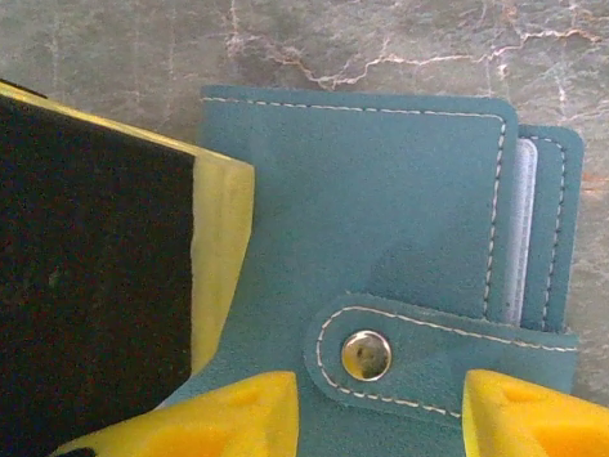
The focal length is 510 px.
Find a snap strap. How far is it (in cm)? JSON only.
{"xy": [367, 353], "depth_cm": 9.6}
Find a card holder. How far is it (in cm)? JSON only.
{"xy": [362, 210], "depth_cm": 10.2}
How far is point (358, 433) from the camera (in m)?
0.099
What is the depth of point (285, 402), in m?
0.083
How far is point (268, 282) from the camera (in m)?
0.103
